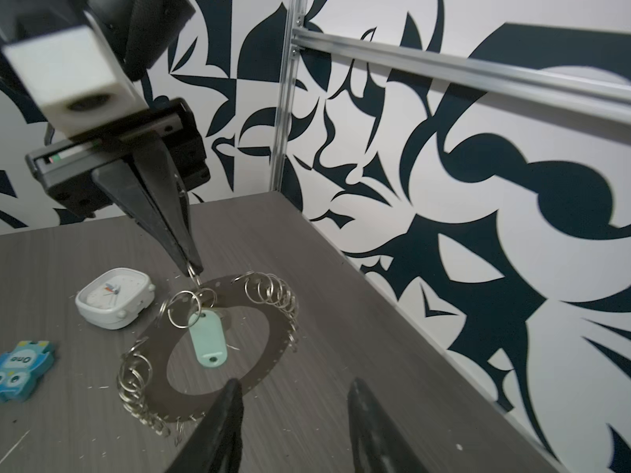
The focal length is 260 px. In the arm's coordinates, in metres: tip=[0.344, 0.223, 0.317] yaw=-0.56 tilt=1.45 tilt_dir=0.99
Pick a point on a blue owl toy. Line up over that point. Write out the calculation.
Blue owl toy: pixel (23, 363)
Where the gripper would land: below the image
Error right in the image ≈ -0.305 m
Error up in the image ≈ 0.156 m
Image right, in the arm's axes = (cos(yaw), sin(yaw)) = (cos(-0.56), sin(-0.56)) = (0.847, -0.531)
Image up, in the arm's axes = (-sin(yaw), cos(yaw)) = (0.531, 0.847)
Move = error right · image right + error up · image up = -0.305 · (0.847, -0.531) + 0.156 · (0.531, 0.847) = (-0.175, 0.294) m
New position = tip + move = (0.344, 0.223) + (-0.175, 0.294) = (0.169, 0.517) m
Distance to move = √((-0.175)² + 0.294²) = 0.342 m
Lined up before the move (within 0.02 m)? 0.342 ≥ 0.02, so no
